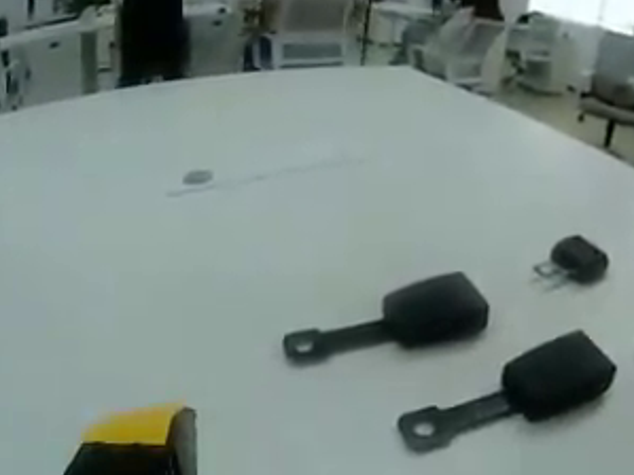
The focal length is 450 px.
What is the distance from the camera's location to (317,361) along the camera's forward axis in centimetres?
31.5

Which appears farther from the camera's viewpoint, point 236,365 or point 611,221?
point 611,221

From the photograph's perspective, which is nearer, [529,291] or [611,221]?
[529,291]

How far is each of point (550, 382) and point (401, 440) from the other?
0.104m

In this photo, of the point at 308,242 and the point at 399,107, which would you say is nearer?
the point at 308,242

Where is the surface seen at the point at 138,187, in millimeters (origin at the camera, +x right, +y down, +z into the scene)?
(-230, -58, 541)

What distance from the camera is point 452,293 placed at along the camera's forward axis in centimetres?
33.8

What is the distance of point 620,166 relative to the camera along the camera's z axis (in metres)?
0.680

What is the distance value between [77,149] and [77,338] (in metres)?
0.445

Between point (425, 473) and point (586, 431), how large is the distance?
11.7 centimetres

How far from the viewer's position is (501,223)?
1.594ft

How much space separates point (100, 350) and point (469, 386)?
0.903 ft

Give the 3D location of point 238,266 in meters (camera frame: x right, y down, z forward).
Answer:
(-0.073, 0.026, 0.412)

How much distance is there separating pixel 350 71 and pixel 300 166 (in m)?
0.721

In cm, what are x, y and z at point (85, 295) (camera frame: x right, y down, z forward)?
(-21.1, 5.3, 36.5)

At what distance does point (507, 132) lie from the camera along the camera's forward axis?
31.38 inches

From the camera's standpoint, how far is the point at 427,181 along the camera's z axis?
1.913ft

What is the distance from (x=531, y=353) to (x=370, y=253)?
0.193 metres

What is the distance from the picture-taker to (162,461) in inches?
3.40

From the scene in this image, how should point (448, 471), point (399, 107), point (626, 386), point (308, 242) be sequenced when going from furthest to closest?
1. point (399, 107)
2. point (308, 242)
3. point (626, 386)
4. point (448, 471)

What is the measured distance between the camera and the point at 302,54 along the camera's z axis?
7.926ft

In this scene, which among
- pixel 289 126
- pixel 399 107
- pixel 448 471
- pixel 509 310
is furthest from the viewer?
pixel 399 107

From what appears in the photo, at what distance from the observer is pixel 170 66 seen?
2.462 meters
